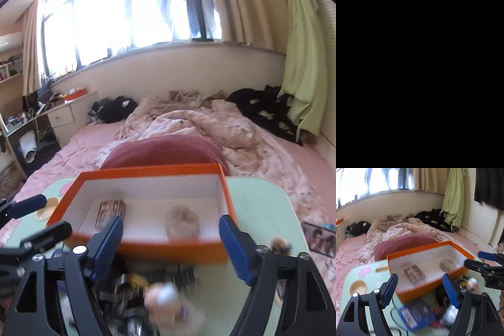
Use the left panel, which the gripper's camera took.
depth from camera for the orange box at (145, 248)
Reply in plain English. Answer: Roughly 0.160 m.
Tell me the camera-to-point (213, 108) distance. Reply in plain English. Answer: Looks like 1.103 m.
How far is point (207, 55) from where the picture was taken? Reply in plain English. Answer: Estimated at 1.063 m.
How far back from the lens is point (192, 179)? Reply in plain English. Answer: Point (192, 179) sits about 0.258 m away.
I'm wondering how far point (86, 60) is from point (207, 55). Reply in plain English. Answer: Estimated: 1.465 m.
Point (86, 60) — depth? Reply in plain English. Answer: The camera is 1.471 m from point (86, 60).
